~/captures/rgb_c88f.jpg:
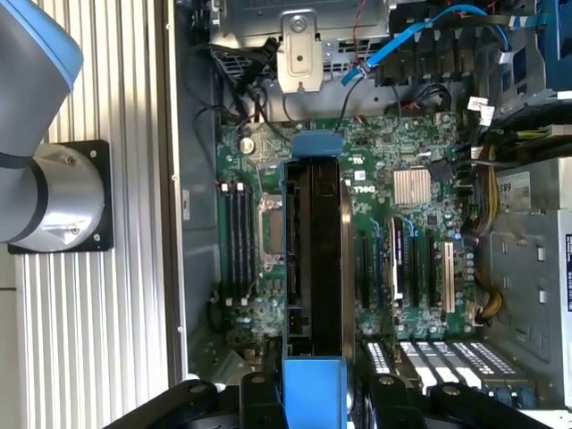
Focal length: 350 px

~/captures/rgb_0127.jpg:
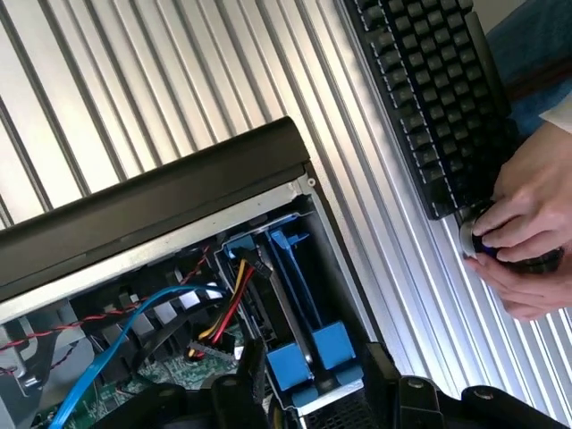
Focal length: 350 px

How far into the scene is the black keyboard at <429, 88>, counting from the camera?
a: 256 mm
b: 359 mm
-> b
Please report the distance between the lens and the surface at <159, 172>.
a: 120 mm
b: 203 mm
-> b
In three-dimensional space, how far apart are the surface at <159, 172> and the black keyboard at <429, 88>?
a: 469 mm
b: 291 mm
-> b
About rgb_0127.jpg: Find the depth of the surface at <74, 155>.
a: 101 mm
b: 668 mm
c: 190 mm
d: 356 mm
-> d
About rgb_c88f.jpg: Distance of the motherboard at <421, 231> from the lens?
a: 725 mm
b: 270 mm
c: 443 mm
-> c
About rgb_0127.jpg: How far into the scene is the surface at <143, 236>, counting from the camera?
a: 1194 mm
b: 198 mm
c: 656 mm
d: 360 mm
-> b
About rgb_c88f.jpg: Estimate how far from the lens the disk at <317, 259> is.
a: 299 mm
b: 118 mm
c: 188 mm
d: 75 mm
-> b
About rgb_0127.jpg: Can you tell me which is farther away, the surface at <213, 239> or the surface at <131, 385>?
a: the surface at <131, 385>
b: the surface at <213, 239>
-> a
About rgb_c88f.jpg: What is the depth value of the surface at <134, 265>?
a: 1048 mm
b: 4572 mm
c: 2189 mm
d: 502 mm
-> d
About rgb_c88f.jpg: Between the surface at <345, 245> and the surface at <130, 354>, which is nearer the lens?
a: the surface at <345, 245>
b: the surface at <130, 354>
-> a
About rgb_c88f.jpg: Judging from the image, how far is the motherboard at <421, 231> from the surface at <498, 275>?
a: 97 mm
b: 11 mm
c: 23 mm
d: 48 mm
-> a
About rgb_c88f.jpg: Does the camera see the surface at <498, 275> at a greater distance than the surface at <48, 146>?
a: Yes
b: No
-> b
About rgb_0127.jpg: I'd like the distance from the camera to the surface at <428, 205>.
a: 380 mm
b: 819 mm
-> a
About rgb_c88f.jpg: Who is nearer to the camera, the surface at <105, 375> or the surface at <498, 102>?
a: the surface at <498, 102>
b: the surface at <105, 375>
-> a
